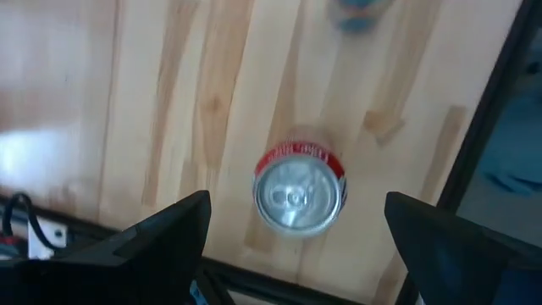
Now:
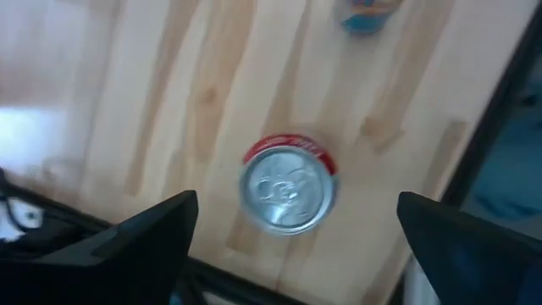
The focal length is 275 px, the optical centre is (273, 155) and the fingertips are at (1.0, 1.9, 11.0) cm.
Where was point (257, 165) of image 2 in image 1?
[270, 175]
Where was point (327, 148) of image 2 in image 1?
[332, 148]
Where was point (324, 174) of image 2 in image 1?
[332, 178]
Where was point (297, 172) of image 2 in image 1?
[307, 179]
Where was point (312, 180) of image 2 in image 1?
[321, 185]
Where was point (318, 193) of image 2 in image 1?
[328, 197]
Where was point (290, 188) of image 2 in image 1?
[301, 194]
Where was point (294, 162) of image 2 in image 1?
[303, 169]
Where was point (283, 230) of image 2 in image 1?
[297, 231]
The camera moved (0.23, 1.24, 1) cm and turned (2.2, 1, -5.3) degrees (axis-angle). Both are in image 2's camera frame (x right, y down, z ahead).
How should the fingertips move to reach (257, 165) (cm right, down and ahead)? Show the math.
Same point in image 1: (270, 175)
Lens distortion: small
With the camera's turn undone = (270, 175) rotated by (-2.2, -1, 5.3) degrees = (263, 185)
Parallax in y = 185 - 165 = 20 px
Pixels from centre = 185 - 155 = 30 px
Depth = (focal length * move down - pixels from centre * move ahead) / parallax = (275 * 1.24 - 30 * 1) / 20 = (341 - 30) / 20 = 311 / 20 = 15.6 cm
Right of the camera = (x - centre x) * depth / focal length = (257 - 273) * 15.6 / 275 = -0.9 cm
Down from the camera = (y - centre y) * depth / focal length = (165 - 155) * 15.6 / 275 = 0.6 cm
From the fingertips = (right, down, depth) - fingertips = (-0.9, 0.6, 15.6) - (1.0, 1.9, 11.0) = (-1.9, -1.3, 4.6) cm
Between the fingers? no
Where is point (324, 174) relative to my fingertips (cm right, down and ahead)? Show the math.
Same point in image 1: (332, 178)
Lens distortion: small
With the camera's turn undone = (332, 178) rotated by (-2.2, -1, 5.3) degrees = (324, 194)
Parallax in y = 194 - 174 = 20 px
Pixels from centre = 194 - 155 = 39 px
Depth = (focal length * move down - pixels from centre * move ahead) / parallax = (275 * 1.24 - 39 * 1) / 20 = (341 - 39) / 20 = 302 / 20 = 15.1 cm
Right of the camera = (x - centre x) * depth / focal length = (324 - 273) * 15.1 / 275 = 2.8 cm
Down from the camera = (y - centre y) * depth / focal length = (174 - 155) * 15.1 / 275 = 1.0 cm
From the fingertips = (right, down, depth) - fingertips = (2.8, 1.0, 15.1) - (1.0, 1.9, 11.0) = (1.8, -0.9, 4.1) cm
Between the fingers? no
